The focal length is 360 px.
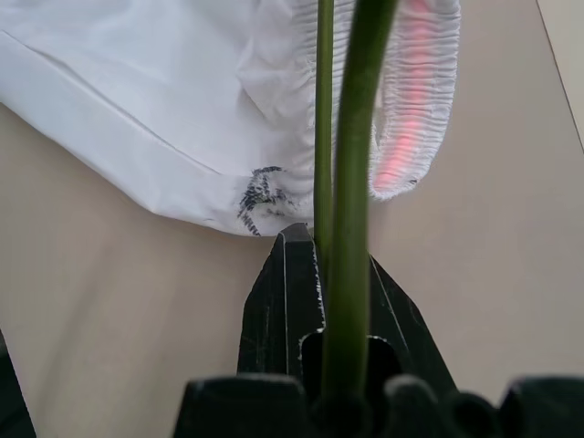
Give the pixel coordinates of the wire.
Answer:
[351,182]

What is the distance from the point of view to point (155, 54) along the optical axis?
0.181 m

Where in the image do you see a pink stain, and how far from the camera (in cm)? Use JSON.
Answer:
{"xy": [405, 138], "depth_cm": 14.2}

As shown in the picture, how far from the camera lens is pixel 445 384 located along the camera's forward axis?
2.23 inches

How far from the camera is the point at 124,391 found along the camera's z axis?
0.557 feet

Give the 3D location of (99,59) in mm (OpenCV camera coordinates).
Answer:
(-94, -78, 175)

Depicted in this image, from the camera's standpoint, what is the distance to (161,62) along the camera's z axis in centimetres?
18.1

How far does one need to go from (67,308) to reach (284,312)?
0.484 ft

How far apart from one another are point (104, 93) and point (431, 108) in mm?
149

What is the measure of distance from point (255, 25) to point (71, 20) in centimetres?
9.8

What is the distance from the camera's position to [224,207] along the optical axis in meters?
0.131

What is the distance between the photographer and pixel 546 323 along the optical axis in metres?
0.243

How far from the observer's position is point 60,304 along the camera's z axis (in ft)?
0.541

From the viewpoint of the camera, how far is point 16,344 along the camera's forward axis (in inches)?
6.32

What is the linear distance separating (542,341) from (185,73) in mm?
279

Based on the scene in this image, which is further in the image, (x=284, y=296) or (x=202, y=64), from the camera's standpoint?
(x=202, y=64)

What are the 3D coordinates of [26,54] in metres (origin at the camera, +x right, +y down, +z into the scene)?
(-0.124, -0.077, 0.166)

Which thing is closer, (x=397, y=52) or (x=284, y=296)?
(x=284, y=296)
